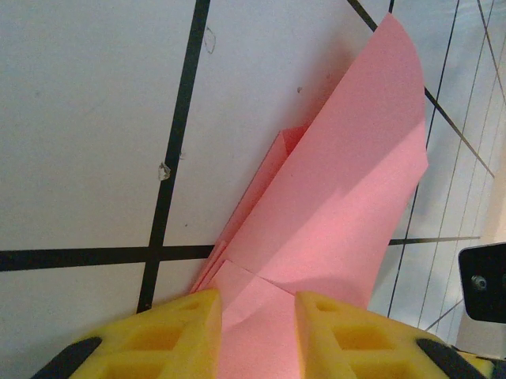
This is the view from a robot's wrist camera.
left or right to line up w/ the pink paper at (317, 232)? Right
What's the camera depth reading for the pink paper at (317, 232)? 125 mm
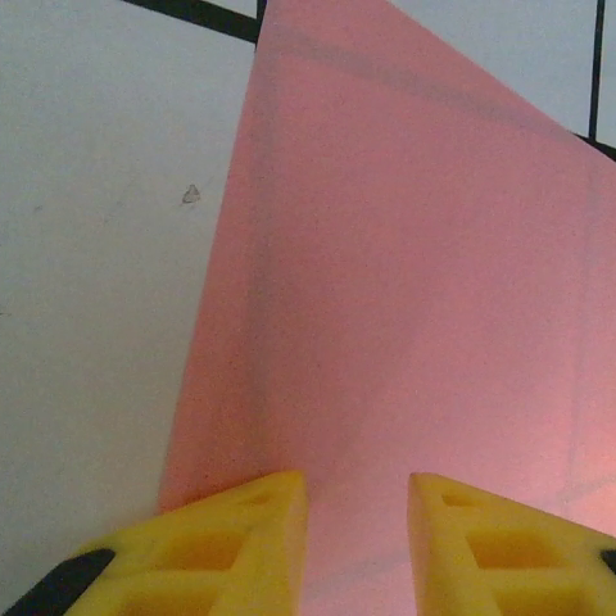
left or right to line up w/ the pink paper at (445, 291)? Right
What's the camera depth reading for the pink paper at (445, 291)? 113 mm
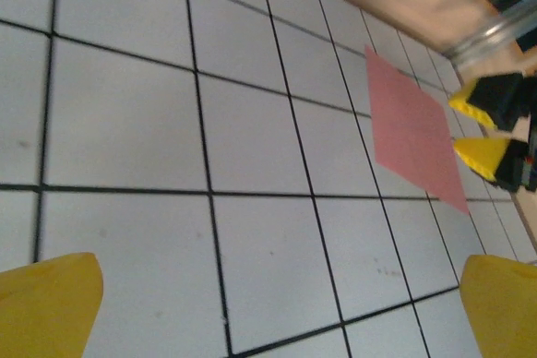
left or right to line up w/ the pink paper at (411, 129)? Right
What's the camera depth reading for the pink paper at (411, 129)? 491 mm
